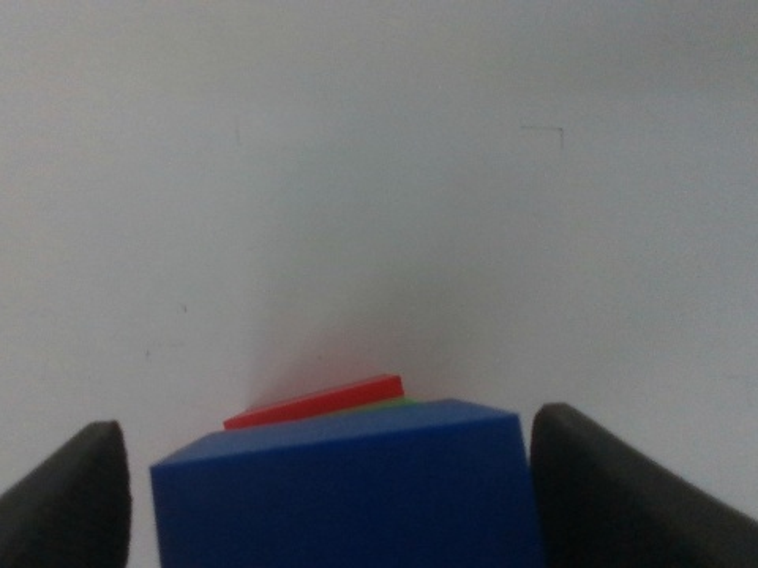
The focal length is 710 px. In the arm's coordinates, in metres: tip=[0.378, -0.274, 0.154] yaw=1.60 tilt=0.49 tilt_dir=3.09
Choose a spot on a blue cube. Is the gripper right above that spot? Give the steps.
Blue cube: pixel (340, 489)
Going straight down, the gripper lands at: (339, 470)
Offset right in the picture: about -0.001 m
Offset up in the picture: about 0.001 m
Picture right, in the arm's axes = (cos(yaw), sin(yaw)) = (cos(1.60), sin(1.60)) = (-0.029, 1.000)
Picture up, in the arm's axes = (-sin(yaw), cos(yaw)) = (-1.000, -0.029)
Move = offset right * picture right + offset up * picture up = -0.001 * (-0.029, 1.000) + 0.001 * (-1.000, -0.029) = (-0.001, -0.001) m
Goal = tip + move = (0.378, -0.274) + (-0.001, -0.001) = (0.377, -0.275) m
Length of the move = sqrt((-0.001)^2 + (-0.001)^2) = 0.001 m
Lined up (within 0.02 m)? 0.001 < 0.02, so yes
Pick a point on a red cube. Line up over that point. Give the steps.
Red cube: pixel (316, 401)
Going straight down, the gripper lands at: (339, 470)
Offset right in the picture: about 0.000 m
Offset up in the picture: about 0.007 m
Picture right, in the arm's axes = (cos(yaw), sin(yaw)) = (cos(1.60), sin(1.60)) = (-0.029, 1.000)
Picture up, in the arm's axes = (-sin(yaw), cos(yaw)) = (-1.000, -0.029)
Move = offset right * picture right + offset up * picture up = 0.000 * (-0.029, 1.000) + 0.007 * (-1.000, -0.029) = (-0.007, 0.000) m
Goal = tip + move = (0.378, -0.274) + (-0.007, 0.000) = (0.371, -0.274) m
Length of the move = sqrt((-0.007)^2 + 0.000^2) = 0.007 m
Lined up before moving (within 0.02 m)? 0.007 < 0.02, so yes
